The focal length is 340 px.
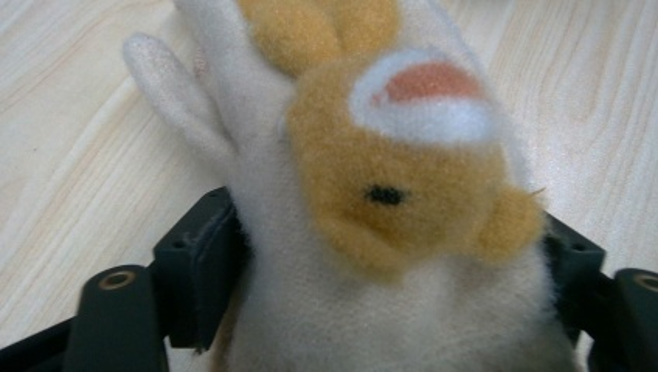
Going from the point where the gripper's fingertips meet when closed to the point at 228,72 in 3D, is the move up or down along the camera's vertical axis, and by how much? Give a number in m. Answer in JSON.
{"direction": "up", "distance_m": 0.037}

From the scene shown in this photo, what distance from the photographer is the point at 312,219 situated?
0.063 m

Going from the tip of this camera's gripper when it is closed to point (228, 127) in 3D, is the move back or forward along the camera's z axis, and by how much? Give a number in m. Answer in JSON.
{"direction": "back", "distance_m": 0.025}

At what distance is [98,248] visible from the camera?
10.8cm

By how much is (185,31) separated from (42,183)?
3.04 inches

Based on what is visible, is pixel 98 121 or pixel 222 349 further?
pixel 98 121

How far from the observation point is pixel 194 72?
0.372 ft

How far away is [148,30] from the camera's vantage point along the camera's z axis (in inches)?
5.42

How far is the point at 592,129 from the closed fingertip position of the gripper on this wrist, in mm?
89

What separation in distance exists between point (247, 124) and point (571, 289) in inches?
3.06

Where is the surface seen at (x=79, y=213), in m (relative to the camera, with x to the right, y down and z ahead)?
(-0.083, 0.009, 0.112)

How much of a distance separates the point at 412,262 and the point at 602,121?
0.351ft

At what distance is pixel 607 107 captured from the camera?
122 millimetres

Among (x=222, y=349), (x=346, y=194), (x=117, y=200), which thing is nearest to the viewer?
(x=346, y=194)

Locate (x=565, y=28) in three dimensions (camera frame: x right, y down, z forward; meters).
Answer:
(0.094, -0.063, 0.133)

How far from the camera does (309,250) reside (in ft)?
0.210

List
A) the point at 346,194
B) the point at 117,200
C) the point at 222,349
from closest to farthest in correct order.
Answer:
the point at 346,194 < the point at 222,349 < the point at 117,200

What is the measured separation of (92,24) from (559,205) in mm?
192

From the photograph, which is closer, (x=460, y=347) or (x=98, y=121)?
(x=460, y=347)

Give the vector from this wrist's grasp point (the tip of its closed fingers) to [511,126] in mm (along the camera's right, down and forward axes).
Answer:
(55, -29, 6)

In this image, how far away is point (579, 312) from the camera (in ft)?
0.223

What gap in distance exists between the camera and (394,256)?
6.2 cm

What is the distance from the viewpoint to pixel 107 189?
0.114 metres

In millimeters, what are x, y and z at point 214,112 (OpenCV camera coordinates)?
(-33, -22, 99)

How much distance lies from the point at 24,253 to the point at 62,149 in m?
0.037

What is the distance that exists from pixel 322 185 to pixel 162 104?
6.5 centimetres

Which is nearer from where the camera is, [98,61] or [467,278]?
[467,278]
